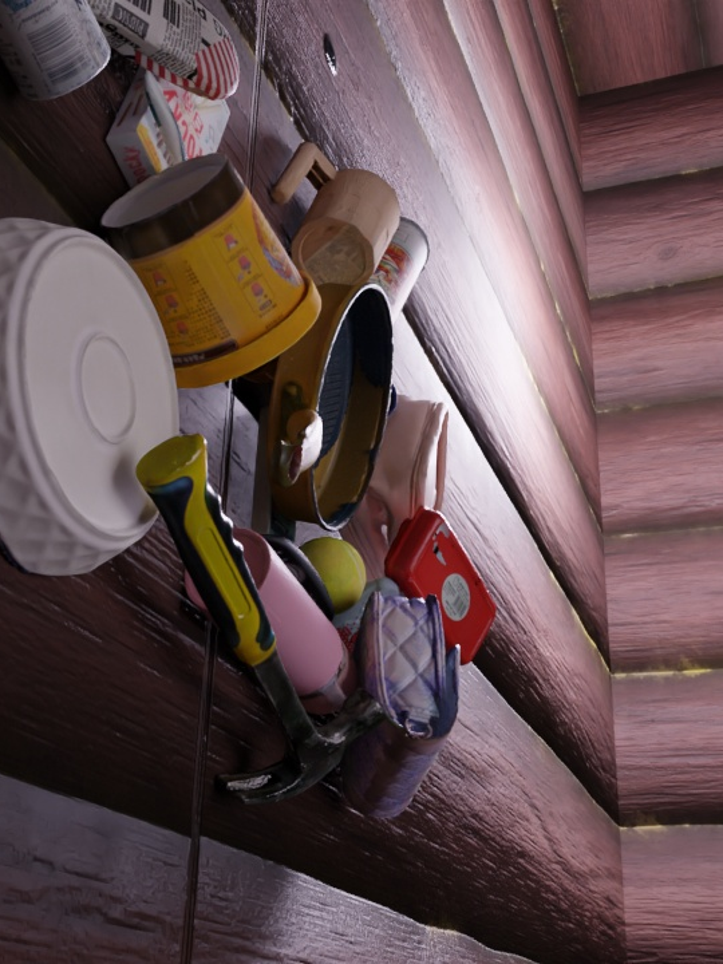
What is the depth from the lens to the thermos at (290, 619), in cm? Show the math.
Edges: (242, 527), (335, 712)
Actual size parallel to the image plane ≈ 15.1 cm
Size in the image = √((335 − 242)² + (712 − 527)²) = 207 px
Focal length ≈ 1230 px
Depth = focal length × actual size / size in the image = 1230 × 15.1 / 207 = 89.7 cm
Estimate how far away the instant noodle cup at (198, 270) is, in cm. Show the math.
Edges: (164, 170), (261, 367)
Actual size parallel to the image plane ≈ 14.3 cm
Size in the image = √((261 − 164)² + (367 − 170)²) = 220 px
Depth = focal length × actual size / size in the image = 1230 × 14.3 / 220 = 80.0 cm
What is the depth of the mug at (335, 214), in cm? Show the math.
Edges: (271, 190), (386, 248)
Actual size parallel to the image plane ≈ 11.9 cm
Size in the image = √((386 − 271)² + (248 − 190)²) = 129 px
Depth = focal length × actual size / size in the image = 1230 × 11.9 / 129 = 113.5 cm
